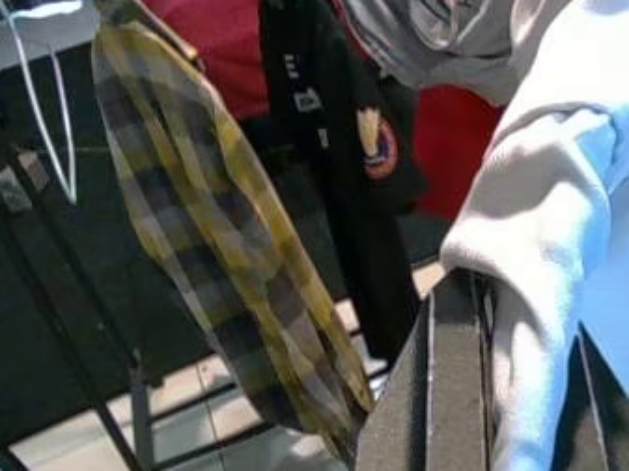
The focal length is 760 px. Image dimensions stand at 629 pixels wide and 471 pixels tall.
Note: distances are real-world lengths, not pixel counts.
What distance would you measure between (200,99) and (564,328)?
0.739m

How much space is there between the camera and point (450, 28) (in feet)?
2.841

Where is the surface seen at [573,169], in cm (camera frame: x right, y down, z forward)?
(2.9, -0.7, 8.0)

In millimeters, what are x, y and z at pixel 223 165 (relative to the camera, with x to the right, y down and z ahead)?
(-95, -76, 822)

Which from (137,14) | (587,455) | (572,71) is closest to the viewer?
(587,455)

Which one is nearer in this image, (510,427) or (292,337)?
(510,427)

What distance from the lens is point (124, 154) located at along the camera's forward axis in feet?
3.005

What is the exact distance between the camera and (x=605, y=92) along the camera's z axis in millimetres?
87

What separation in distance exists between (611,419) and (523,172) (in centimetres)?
2.8

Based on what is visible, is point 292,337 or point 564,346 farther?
point 292,337

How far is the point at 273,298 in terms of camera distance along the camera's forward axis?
857 mm

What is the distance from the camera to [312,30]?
864 millimetres

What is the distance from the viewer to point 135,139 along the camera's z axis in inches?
35.32

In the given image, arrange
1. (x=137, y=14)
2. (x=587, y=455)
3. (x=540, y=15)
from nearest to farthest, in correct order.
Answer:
1. (x=587, y=455)
2. (x=540, y=15)
3. (x=137, y=14)

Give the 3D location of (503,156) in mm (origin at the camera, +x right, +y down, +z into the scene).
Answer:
(22, -9, 87)

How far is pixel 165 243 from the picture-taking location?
3.088 ft

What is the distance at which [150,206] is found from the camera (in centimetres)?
93.2

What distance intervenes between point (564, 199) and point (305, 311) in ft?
2.585

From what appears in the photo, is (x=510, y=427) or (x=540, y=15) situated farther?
(x=540, y=15)

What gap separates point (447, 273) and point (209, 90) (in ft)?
2.350

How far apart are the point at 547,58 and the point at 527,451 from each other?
54 mm

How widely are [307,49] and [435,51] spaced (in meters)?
0.152

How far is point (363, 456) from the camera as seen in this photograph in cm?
7.4
